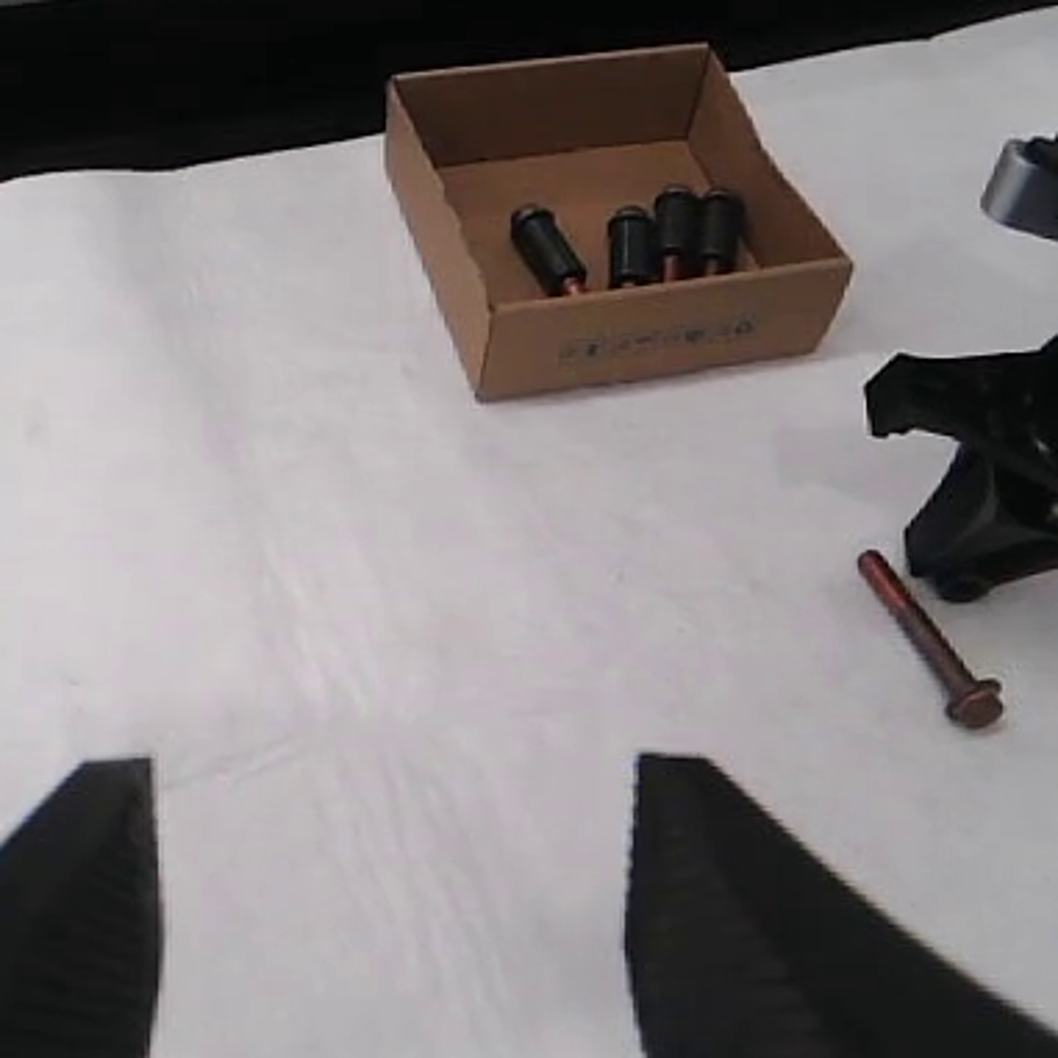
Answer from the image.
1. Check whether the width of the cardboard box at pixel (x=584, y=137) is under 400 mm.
Yes.
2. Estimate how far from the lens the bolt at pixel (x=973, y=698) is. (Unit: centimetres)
47.0 cm.
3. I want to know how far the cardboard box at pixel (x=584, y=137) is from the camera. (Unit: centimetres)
64.8 cm.
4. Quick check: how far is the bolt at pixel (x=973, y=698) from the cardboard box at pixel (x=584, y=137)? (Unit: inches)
12.4 in.
